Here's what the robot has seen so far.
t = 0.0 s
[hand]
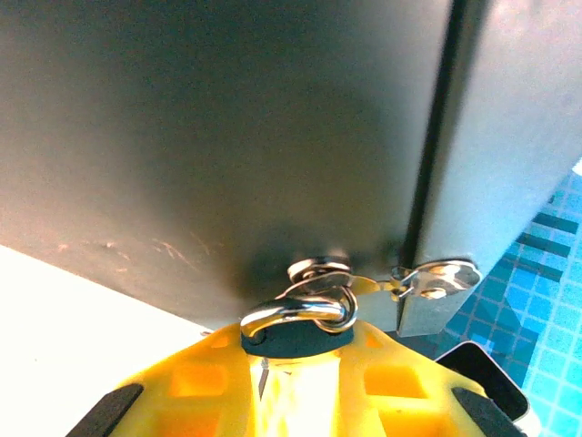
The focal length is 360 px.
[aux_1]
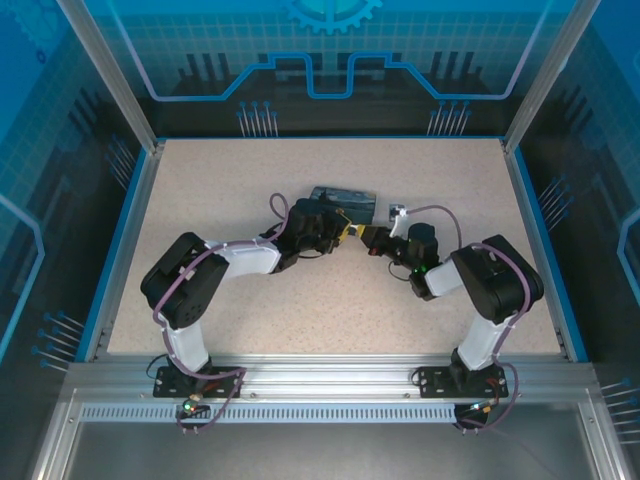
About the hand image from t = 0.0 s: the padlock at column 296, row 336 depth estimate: 7.6 centimeters
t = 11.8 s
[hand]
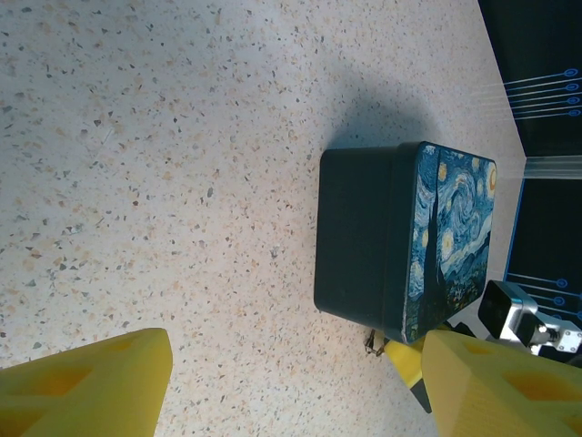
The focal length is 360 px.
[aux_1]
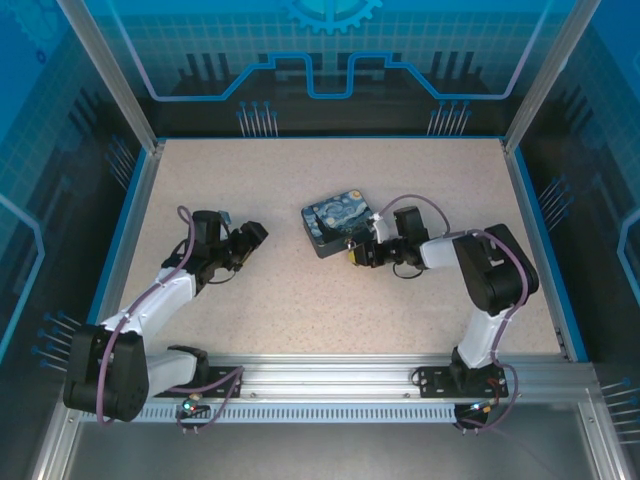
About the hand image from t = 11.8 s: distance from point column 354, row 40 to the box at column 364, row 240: 15.9 centimeters
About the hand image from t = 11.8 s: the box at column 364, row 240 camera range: 23.8 centimeters
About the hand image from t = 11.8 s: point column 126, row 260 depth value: 16.5 centimeters
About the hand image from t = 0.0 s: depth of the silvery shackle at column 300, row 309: 6.8 centimeters
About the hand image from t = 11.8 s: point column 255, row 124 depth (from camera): 21.3 centimeters
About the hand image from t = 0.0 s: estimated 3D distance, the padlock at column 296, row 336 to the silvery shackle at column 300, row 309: 1.2 centimeters
